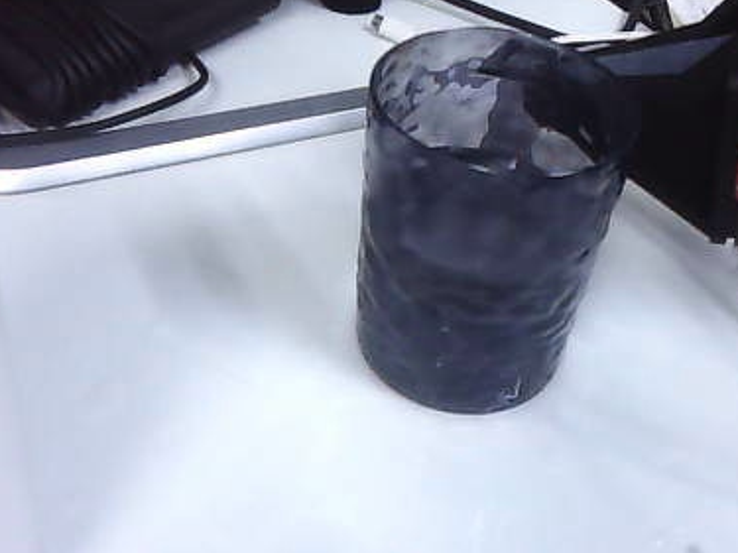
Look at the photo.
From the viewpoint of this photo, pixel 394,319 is 27.1 cm away.
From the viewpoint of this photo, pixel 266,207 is 35.7 cm away.
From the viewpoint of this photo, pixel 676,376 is 30.5 cm away.
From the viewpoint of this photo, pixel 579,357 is 30.8 cm away.
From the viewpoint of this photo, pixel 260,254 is 33.7 cm away.
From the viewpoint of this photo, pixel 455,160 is 22.5 cm away.
